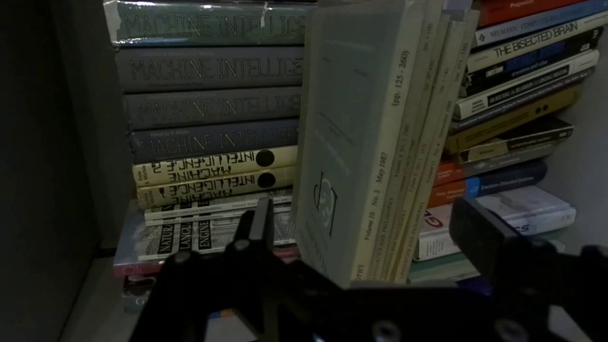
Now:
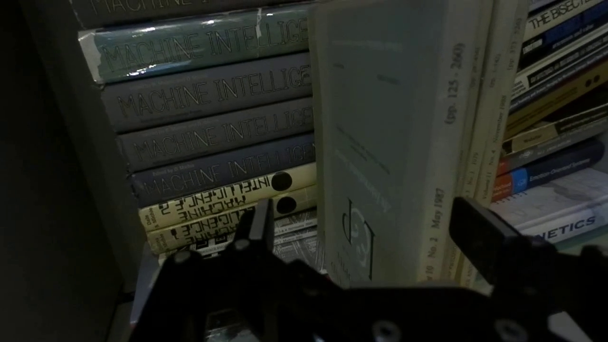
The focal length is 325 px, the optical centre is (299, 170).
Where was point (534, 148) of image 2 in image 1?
[487, 160]
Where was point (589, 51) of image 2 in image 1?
[541, 83]
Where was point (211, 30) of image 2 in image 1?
[221, 14]
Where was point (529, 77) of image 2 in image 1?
[489, 97]
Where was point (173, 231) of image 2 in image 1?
[161, 189]
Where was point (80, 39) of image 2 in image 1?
[104, 3]
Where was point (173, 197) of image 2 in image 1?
[166, 159]
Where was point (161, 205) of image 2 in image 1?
[154, 164]
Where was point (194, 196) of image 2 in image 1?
[184, 160]
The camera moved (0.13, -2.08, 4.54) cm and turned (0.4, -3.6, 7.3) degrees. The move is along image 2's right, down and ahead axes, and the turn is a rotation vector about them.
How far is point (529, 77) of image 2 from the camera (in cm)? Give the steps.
Match in image 1: (489, 97)
Lens distortion: small
Without the rotation = (489, 97) rotated by (-0.4, 3.6, -7.3) degrees = (506, 71)
Parallax in x = 506 - 529 = -23 px
Pixels from centre = 506 - 299 = 207 px
Depth = (focal length * move right - pixels from centre * move ahead) / parallax = (325 * 0.13 - 207 * 4.54) / (-23) = (42.25 - 939.78) / (-23) = -897.53 / (-23) = 39.0 cm
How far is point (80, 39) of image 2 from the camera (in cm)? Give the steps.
Match in image 1: (104, 3)
Lens distortion: small
Without the rotation = (104, 3) rotated by (-0.4, 3.6, -7.3) degrees = (113, 36)
Parallax in x = 113 - 80 = 33 px
Pixels from centre = 113 - 299 = -186 px
Depth = (focal length * move right - pixels from centre * move ahead) / parallax = (325 * 0.13 - (-186) * 4.54) / 33 = (42.25 - (-844.44)) / 33 = 886.69 / 33 = 26.9 cm
